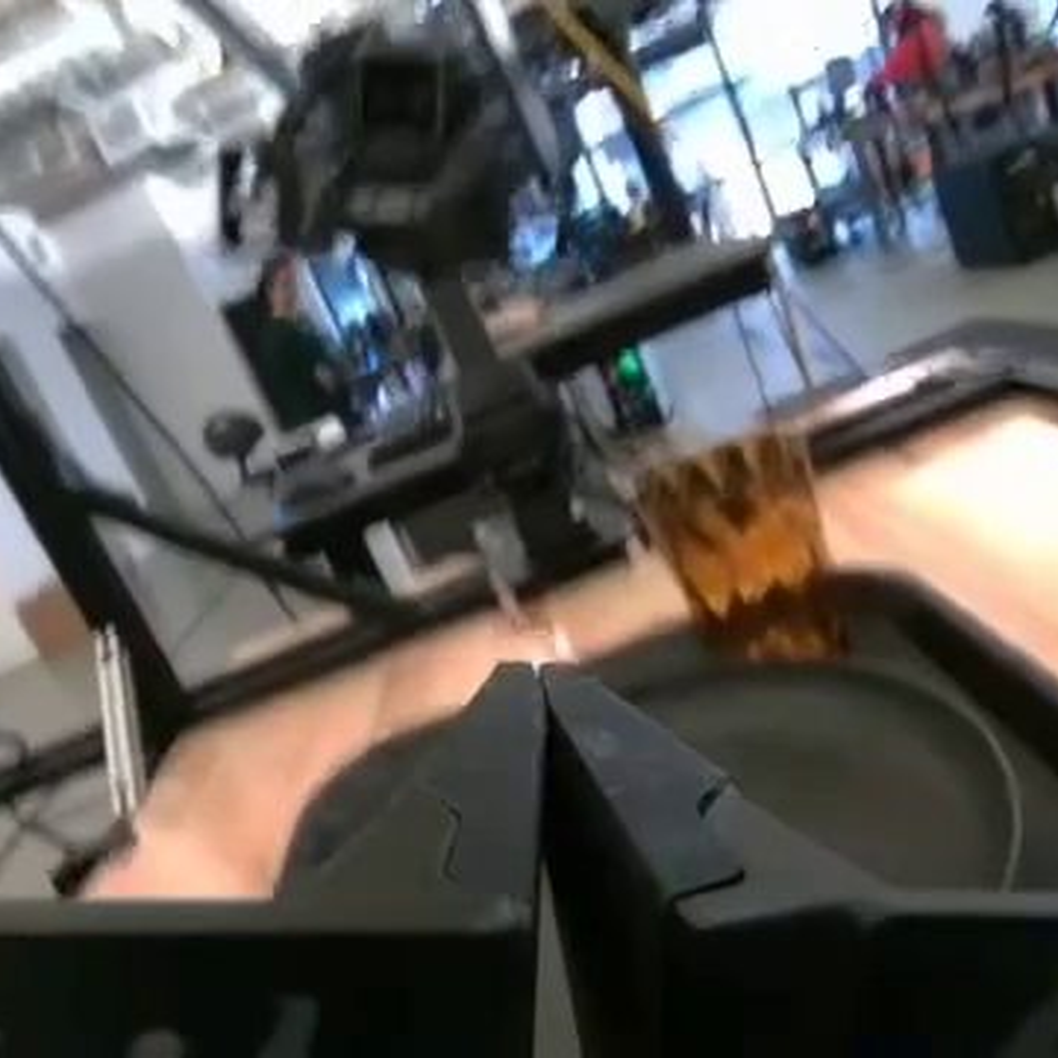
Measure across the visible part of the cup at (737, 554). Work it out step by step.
Real size ≈ 7.5 cm
Edge pixels: (671, 567), (821, 538)
Size in the image = sqrt((821 - 671)^2 + (567 - 538)^2) = 153 px
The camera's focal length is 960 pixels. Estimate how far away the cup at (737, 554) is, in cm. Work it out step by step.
Depth = focal length * real size / size in the image = 960 * 7.5 / 153 = 47.1 cm
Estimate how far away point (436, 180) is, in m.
0.49
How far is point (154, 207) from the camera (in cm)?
511.9
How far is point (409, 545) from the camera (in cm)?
119.9
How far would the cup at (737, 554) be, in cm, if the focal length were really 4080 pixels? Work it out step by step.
Depth = focal length * real size / size in the image = 4080 * 7.5 / 153 = 200.0 cm
